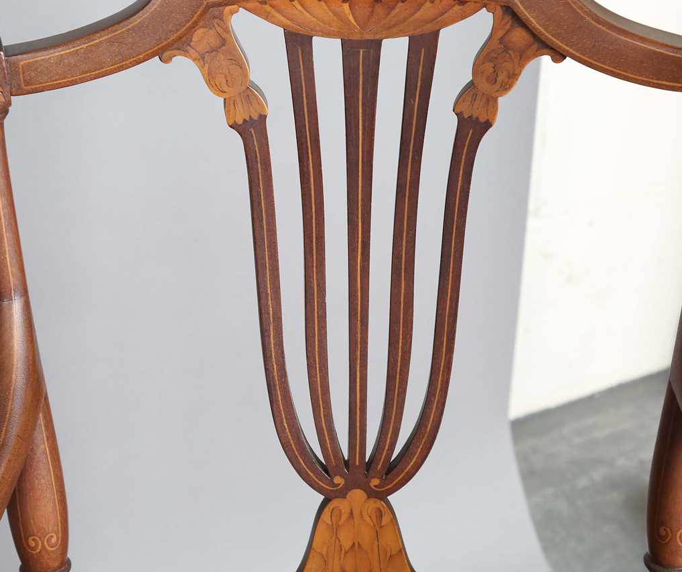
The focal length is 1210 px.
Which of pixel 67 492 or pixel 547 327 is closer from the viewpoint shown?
pixel 67 492

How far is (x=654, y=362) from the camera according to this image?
6.99 ft

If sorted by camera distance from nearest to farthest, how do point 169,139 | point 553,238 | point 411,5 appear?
point 411,5 < point 169,139 < point 553,238

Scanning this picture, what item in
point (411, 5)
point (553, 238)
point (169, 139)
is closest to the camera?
point (411, 5)

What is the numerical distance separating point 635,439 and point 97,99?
1118 millimetres

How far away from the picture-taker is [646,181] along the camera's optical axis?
191 centimetres

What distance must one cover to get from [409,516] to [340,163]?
45 cm

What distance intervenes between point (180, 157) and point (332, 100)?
183 mm

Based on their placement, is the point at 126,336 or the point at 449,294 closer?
the point at 449,294

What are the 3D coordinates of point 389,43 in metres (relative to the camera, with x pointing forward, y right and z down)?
(1.32, 0.05, -0.27)

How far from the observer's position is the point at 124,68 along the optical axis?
76 cm

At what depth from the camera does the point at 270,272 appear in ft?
2.69

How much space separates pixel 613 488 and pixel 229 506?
666 millimetres

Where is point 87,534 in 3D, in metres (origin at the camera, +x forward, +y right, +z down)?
(1.40, -0.30, 0.29)

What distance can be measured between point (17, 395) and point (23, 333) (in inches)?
1.6

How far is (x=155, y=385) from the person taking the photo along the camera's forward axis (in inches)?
54.1

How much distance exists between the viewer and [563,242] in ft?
6.17

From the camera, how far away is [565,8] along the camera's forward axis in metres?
0.76

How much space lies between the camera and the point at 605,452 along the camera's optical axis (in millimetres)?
1918

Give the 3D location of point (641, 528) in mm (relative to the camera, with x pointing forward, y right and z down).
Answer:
(1737, 435, 352)

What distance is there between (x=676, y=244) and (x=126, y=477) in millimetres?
1053

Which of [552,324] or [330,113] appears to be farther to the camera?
[552,324]

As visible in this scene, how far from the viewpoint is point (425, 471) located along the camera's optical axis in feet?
4.96
